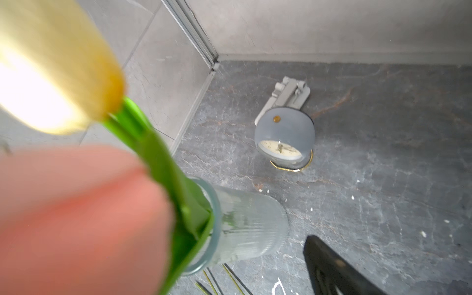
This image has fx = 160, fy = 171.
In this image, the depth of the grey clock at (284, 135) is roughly 216 mm.
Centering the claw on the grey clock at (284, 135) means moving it 73 mm to the right and 5 mm up.
